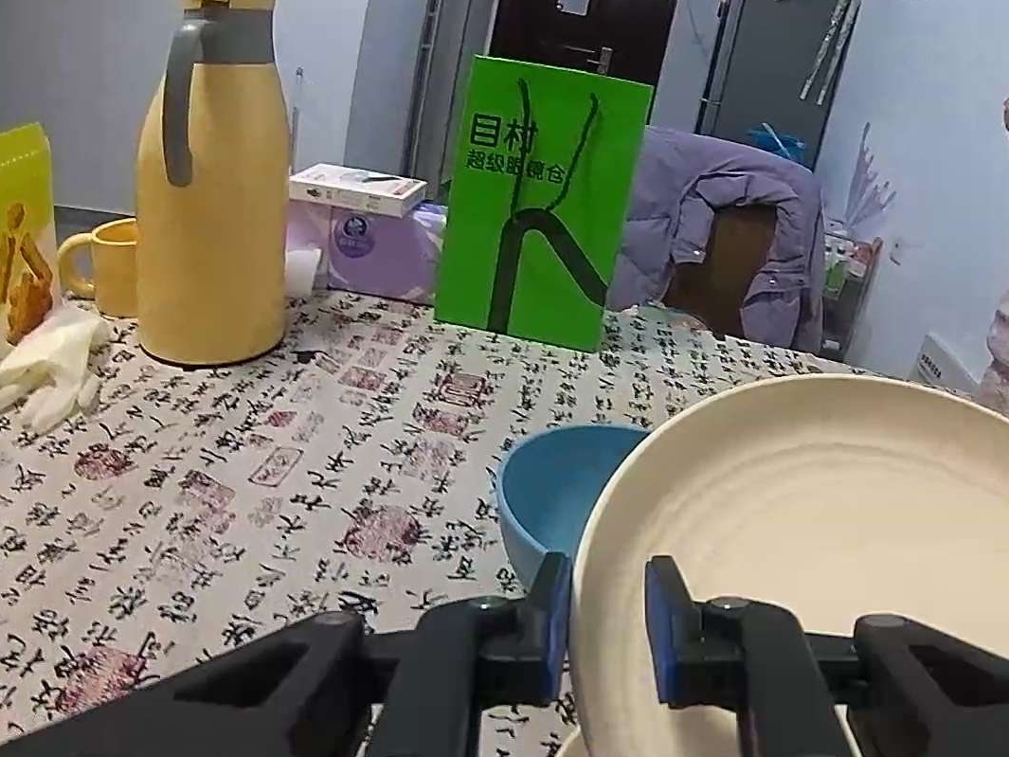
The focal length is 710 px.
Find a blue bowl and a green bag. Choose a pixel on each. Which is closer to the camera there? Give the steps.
Blue bowl: at (549, 482), depth ≈ 41.5 cm
Green bag: at (549, 144), depth ≈ 63.2 cm
Compare the depths: 41.5 < 63.2
Closer: blue bowl
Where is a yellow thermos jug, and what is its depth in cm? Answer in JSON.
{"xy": [212, 161], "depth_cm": 45.4}
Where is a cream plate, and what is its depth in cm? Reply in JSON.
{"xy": [833, 499], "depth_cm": 20.8}
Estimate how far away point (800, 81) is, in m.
2.88
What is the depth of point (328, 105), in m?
2.56
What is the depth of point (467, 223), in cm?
66.7
